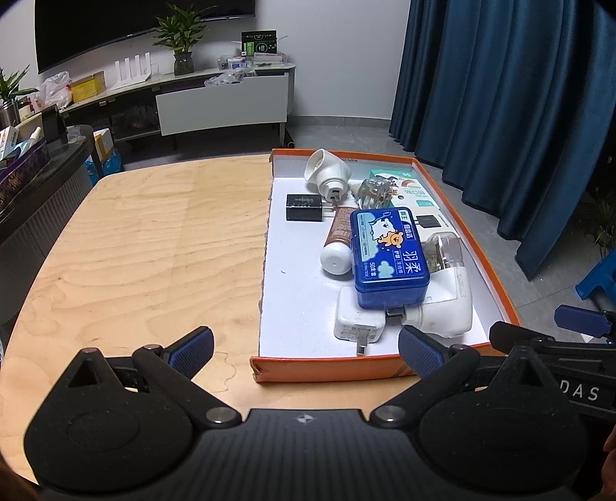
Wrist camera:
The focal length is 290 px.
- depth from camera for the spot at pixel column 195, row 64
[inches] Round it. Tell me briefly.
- Depth: 51 in.
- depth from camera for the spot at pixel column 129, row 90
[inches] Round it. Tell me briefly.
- Depth: 40 in.
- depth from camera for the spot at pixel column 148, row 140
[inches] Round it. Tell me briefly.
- Depth: 58 in.
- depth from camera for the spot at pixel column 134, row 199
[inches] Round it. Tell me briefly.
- Depth: 16 in.
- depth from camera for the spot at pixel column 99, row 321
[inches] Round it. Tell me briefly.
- Depth: 9 in.
